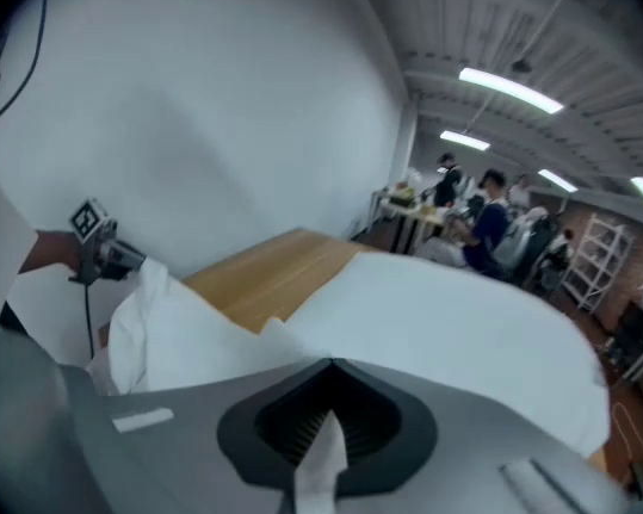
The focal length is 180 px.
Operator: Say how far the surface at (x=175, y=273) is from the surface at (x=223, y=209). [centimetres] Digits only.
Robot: 37.8
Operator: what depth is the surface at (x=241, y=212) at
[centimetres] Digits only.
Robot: 94.2
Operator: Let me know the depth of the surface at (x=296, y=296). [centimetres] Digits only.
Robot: 42.1
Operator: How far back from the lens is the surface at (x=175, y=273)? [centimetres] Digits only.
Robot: 69.5
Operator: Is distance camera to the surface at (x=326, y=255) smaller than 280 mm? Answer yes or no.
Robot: No
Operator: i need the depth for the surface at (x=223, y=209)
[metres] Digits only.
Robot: 0.836
